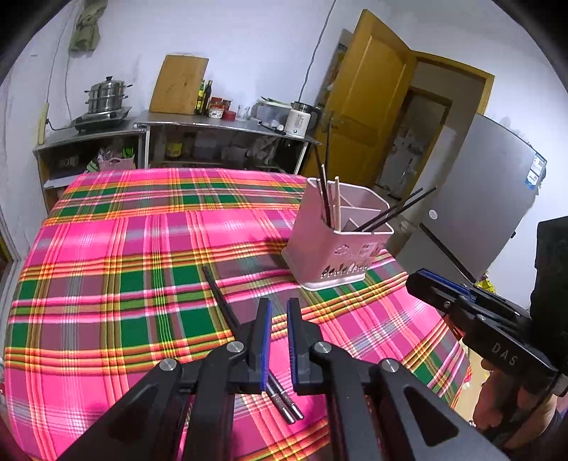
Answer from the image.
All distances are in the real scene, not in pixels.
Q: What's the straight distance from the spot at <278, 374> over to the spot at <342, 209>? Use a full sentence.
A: The real-world distance between the spot at <278, 374> and the spot at <342, 209> is approximately 23.9 centimetres.
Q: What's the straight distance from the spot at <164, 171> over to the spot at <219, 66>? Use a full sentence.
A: The real-world distance between the spot at <164, 171> and the spot at <219, 66> is approximately 122.9 centimetres.
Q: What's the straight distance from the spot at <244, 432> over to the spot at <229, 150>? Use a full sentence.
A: The real-world distance between the spot at <244, 432> and the spot at <229, 150> is approximately 164.5 centimetres.
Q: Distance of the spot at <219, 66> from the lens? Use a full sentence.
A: The depth of the spot at <219, 66> is 109.1 centimetres.
